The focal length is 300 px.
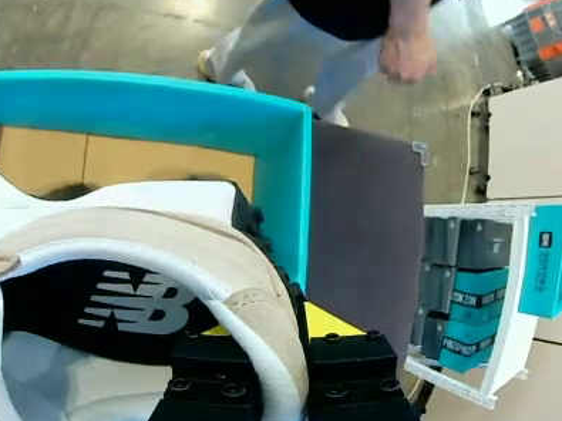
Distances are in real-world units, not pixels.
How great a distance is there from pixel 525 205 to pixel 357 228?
0.85 meters

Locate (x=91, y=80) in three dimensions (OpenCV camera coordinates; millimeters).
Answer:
(-146, -97, 181)

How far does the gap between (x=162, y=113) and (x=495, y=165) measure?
2.22 metres

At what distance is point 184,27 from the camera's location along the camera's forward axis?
41.82 inches

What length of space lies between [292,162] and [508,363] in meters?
1.26

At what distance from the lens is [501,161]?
1.68 m

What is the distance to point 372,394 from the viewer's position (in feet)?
0.22

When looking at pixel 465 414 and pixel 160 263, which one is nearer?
pixel 160 263

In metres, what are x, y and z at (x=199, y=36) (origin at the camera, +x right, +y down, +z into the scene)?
(-0.351, -0.739, 1.092)

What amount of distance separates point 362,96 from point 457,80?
1.05 meters

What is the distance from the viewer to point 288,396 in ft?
0.24

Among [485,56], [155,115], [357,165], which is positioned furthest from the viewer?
[485,56]

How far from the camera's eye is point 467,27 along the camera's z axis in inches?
77.54

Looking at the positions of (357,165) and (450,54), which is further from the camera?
(450,54)

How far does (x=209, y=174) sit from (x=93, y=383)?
28.3 centimetres

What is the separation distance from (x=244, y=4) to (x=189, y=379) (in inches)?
59.26

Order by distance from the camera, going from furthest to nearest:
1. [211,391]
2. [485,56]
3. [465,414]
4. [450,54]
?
[485,56], [450,54], [465,414], [211,391]

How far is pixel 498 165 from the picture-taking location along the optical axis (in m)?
1.71

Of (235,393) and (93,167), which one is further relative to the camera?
(93,167)

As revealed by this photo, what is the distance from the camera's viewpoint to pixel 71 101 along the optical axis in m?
0.21

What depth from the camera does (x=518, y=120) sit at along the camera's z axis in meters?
1.57

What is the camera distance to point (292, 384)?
0.239ft

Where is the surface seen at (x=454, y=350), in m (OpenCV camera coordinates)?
(0.754, 0.627, 1.053)
